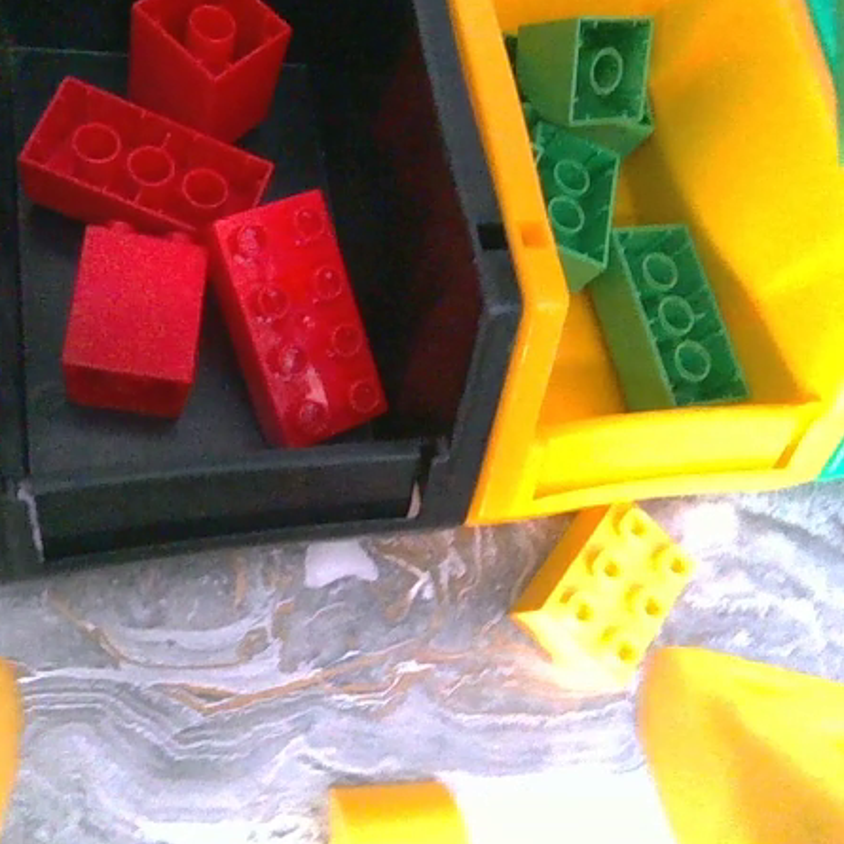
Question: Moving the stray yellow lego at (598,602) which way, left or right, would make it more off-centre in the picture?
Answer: Right

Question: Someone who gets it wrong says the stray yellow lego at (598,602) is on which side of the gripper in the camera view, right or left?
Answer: Left

